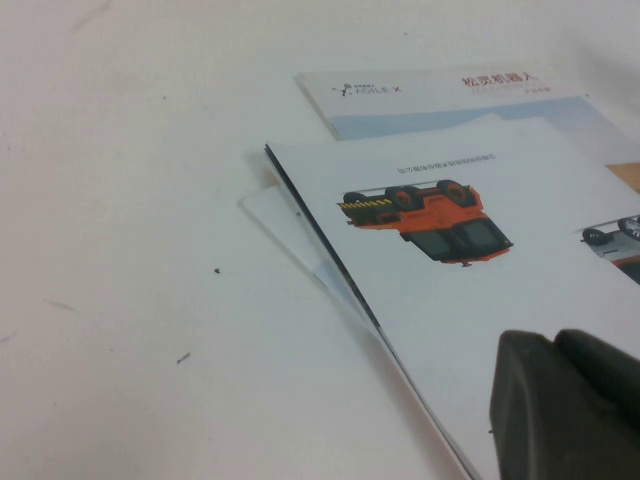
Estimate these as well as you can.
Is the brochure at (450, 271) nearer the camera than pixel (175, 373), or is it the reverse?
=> Pixel (175, 373) sits closer.
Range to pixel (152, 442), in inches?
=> It's about 9.0 inches away.
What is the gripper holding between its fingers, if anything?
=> Nothing that can be seen.
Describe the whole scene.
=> A few printed papers or booklets lie overlapping on a white surface with some small dark marks. The top one shows an orange vehicle that appears upside down, and part of another vehicle picture is cut off at the right edge. A dark gripper is partly visible in the lower right corner.
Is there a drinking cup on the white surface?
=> No, there isn't.
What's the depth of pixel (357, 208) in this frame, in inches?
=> Looks like 12.7 inches.
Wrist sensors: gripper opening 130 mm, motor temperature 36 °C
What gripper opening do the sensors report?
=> 130 mm
